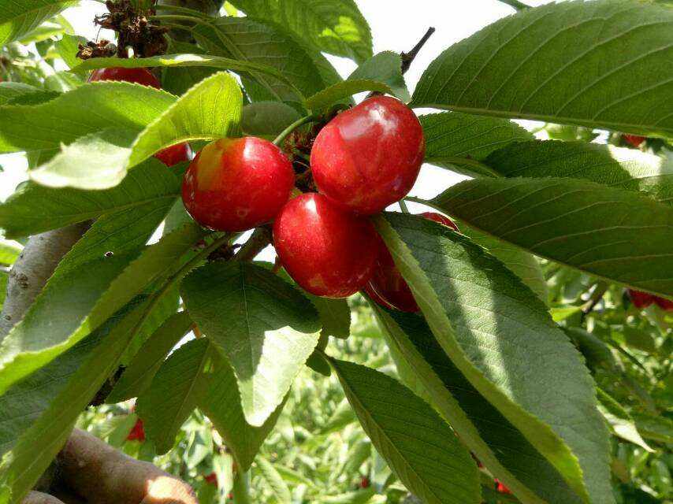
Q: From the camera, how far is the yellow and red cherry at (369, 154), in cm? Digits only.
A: 20.5
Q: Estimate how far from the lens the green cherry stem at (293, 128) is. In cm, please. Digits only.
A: 22.8
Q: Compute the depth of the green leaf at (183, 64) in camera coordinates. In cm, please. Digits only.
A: 21.9
